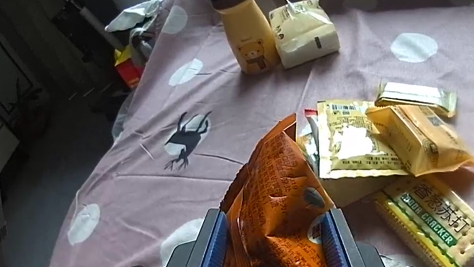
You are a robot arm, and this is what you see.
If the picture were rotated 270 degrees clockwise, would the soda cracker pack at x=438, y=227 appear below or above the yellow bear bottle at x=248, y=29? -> Above.
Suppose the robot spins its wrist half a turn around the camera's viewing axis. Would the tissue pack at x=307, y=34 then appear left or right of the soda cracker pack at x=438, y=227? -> Right.
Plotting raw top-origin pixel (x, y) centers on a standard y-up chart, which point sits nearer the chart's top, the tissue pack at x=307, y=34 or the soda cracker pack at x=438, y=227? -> The soda cracker pack.
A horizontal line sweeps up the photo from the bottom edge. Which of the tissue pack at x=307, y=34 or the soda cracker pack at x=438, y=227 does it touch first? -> The soda cracker pack.
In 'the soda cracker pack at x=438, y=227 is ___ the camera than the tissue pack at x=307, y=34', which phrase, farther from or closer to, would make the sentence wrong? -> Farther from.
